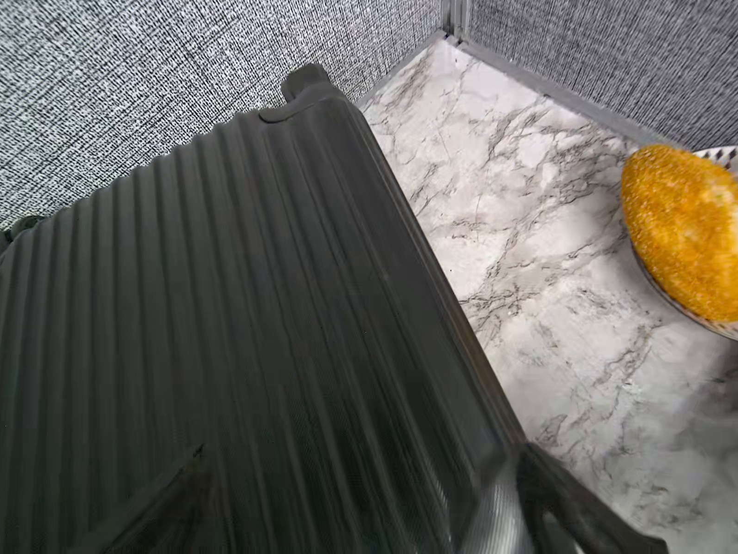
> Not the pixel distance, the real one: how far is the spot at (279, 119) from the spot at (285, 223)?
9.0 centimetres.
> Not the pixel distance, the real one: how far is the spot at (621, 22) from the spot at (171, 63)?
54.9 centimetres.
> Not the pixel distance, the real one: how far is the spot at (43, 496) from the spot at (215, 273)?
13.9 centimetres.
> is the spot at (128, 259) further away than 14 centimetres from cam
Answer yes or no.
Yes.
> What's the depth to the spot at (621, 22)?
38.5 centimetres.
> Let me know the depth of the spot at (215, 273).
18.5 centimetres.
